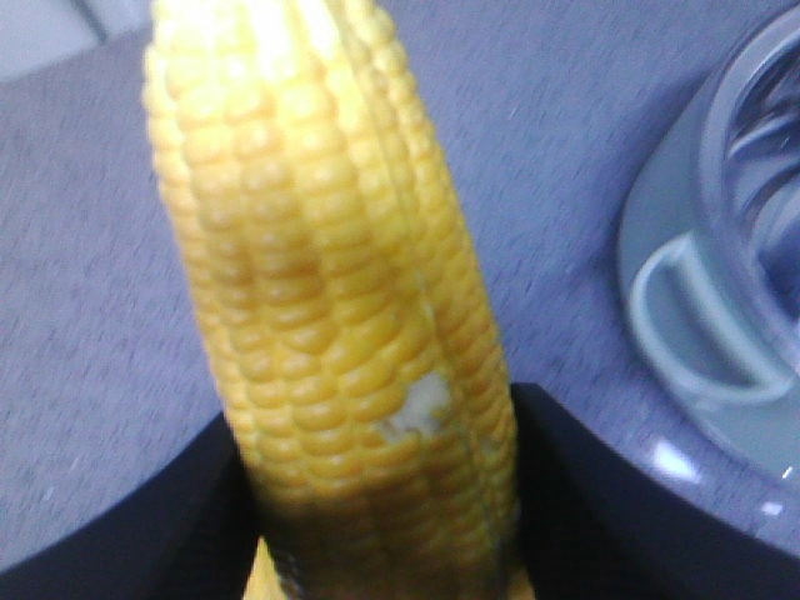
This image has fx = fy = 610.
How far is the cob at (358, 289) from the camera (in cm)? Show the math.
Actual size ~ 4.2 cm
Edge pixels: (203, 335), (475, 256)
Size in pixels = sqrt((475 - 203)**2 + (335 - 256)**2) = 283 px
Depth = focal length * actual size / size in pixels = 610 * 4.2 / 283 = 9.1 cm
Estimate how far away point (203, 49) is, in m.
0.077
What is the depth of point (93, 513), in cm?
36.1
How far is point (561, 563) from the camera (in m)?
0.090
